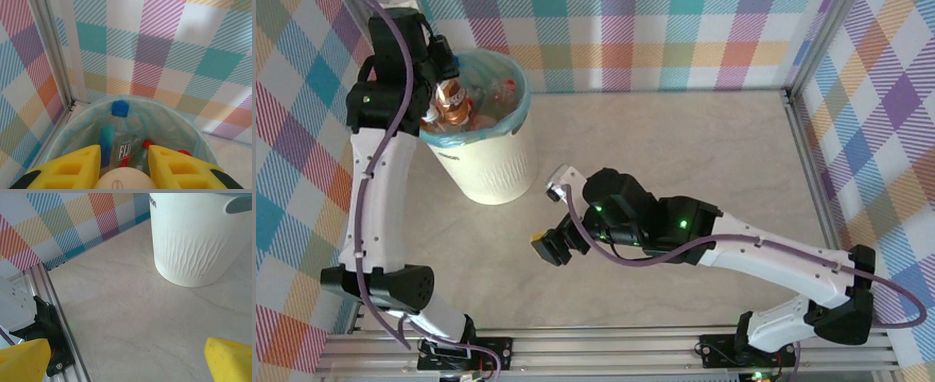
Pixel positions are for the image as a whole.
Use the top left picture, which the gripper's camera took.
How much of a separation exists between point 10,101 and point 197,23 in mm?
486

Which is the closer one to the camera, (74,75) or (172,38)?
(172,38)

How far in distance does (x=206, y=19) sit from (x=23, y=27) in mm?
423

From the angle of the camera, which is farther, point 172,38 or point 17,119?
point 17,119

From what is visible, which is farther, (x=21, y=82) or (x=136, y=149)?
(x=21, y=82)

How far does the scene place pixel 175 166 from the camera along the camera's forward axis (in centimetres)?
7.0

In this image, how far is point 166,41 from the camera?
394 mm

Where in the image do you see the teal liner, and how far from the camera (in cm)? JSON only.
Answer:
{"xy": [130, 99], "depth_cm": 29.5}

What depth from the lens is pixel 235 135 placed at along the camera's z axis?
59.0 cm

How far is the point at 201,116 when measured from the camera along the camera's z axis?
56.7 centimetres

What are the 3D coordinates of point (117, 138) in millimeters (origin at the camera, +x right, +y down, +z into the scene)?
(-11, 86, 305)

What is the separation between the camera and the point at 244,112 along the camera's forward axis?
0.498 metres

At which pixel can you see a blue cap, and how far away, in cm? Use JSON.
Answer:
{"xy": [119, 108], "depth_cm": 28.4}

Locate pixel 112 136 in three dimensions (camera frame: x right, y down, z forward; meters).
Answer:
(-0.022, 0.081, 0.302)

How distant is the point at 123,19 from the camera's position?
0.380 m

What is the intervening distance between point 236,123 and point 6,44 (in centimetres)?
72.1

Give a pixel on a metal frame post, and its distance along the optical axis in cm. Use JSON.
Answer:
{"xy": [51, 59], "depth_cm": 49.4}

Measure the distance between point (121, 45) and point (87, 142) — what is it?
0.897 feet

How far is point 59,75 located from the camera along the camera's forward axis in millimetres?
552

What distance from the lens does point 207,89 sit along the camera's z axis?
1.546 ft
